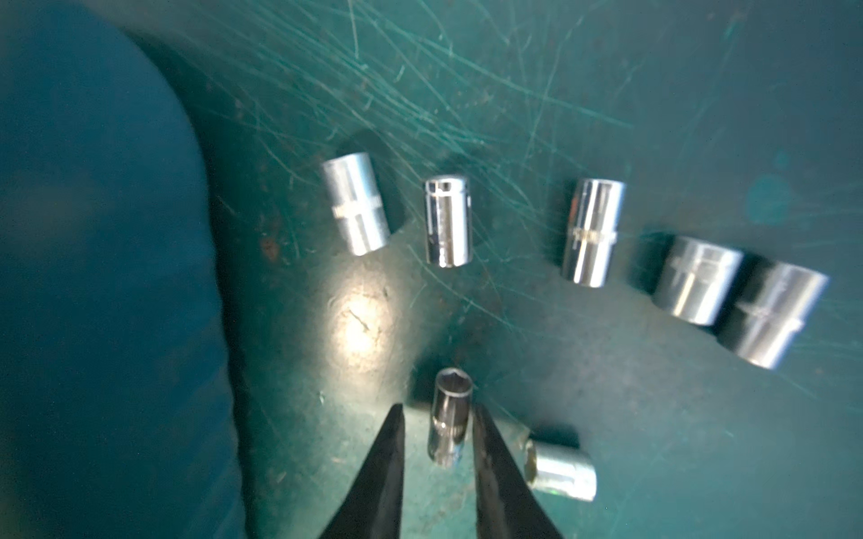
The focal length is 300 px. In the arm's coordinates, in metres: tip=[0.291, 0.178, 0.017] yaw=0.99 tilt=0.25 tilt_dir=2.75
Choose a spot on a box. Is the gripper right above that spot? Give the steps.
Box: pixel (93, 234)
Where the gripper would land: (431, 434)
Offset right in the picture ≈ -0.061 m
Offset up in the picture ≈ 0.063 m
Picture right, in the arm's axes = (cos(yaw), sin(yaw)) = (cos(0.99), sin(0.99)) = (0.549, 0.836)
Picture up, in the arm's axes = (-sin(yaw), cos(yaw)) = (-0.836, 0.549)
Move = offset right · picture right + offset up · picture up = -0.061 · (0.549, 0.836) + 0.063 · (-0.836, 0.549) = (-0.086, -0.016) m
Target = tip + move = (0.291, 0.178) + (-0.086, -0.016) = (0.205, 0.162) m
Distance to move = √((-0.086)² + (-0.016)²) = 0.087 m
Lined up (within 0.02 m)? 0.087 ≥ 0.02, so no
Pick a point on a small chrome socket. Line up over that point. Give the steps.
Small chrome socket: pixel (450, 416)
Where the gripper would land: (431, 434)
Offset right in the picture ≈ 0.006 m
Offset up in the picture ≈ 0.009 m
Picture right, in the arm's axes = (cos(yaw), sin(yaw)) = (cos(0.99), sin(0.99)) = (0.549, 0.836)
Picture up, in the arm's axes = (-sin(yaw), cos(yaw)) = (-0.836, 0.549)
Move = offset right · picture right + offset up · picture up = 0.006 · (0.549, 0.836) + 0.009 · (-0.836, 0.549) = (-0.004, 0.010) m
Target = tip + move = (0.291, 0.178) + (-0.004, 0.010) = (0.287, 0.188) m
Distance to move = √((-0.004)² + 0.010²) = 0.011 m
Lined up before moving (within 0.02 m)? 0.011 < 0.02, so yes
